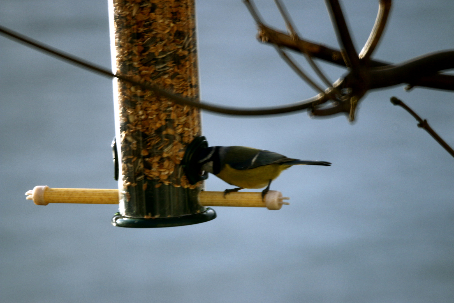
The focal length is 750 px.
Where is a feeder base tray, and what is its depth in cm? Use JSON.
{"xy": [164, 220], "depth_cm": 65.2}
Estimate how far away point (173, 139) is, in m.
0.67
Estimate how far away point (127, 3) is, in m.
0.65
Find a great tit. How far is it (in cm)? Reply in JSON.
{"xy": [247, 166], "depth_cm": 68.8}
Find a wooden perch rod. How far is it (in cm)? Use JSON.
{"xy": [112, 196], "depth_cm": 67.1}
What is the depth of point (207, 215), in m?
0.68
